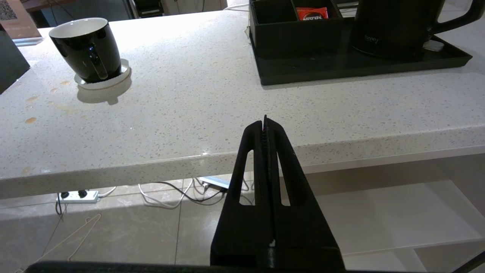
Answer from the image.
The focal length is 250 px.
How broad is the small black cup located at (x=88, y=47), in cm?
8.1cm, roughly.
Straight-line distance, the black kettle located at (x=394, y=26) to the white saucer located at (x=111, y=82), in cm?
Best guess: 46.8cm.
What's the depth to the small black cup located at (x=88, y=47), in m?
It's 0.374m away.
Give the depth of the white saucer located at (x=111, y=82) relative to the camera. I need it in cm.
The depth is 40.7cm.
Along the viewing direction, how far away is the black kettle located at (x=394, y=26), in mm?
388mm from the camera.
